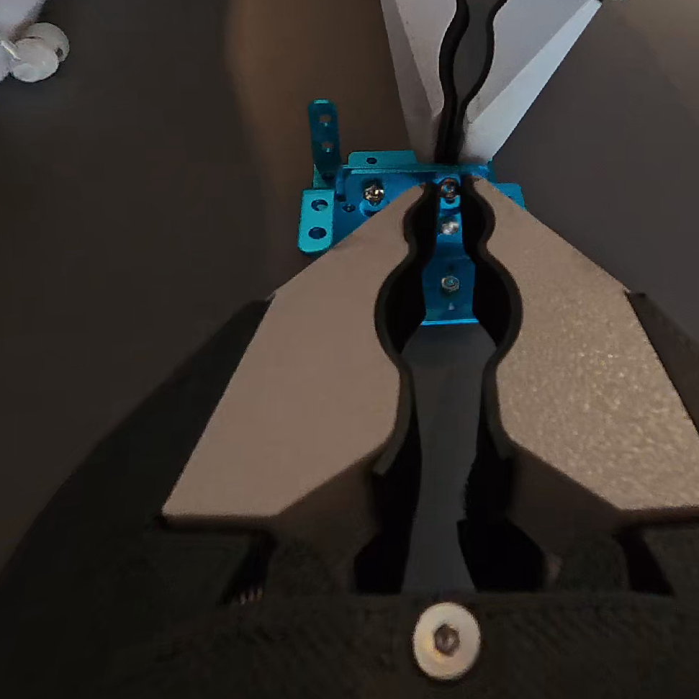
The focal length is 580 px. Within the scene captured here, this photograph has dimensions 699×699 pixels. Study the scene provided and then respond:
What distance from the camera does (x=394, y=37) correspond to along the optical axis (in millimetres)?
141

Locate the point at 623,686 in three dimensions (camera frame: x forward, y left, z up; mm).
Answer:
(50, -23, -27)

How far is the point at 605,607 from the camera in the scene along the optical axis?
5.4 centimetres

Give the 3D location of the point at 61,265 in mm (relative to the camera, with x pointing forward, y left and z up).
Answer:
(176, 77, 26)

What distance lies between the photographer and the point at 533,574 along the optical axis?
15.6 cm

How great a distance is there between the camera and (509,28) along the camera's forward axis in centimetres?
12.8

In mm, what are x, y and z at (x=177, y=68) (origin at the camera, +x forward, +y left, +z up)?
(196, 57, 97)

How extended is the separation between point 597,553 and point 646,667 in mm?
12

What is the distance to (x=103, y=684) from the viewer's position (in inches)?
2.31

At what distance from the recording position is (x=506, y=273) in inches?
3.81

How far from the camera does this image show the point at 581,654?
5.2cm

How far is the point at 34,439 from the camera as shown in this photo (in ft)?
0.54

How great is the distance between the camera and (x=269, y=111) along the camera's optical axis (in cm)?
19.3
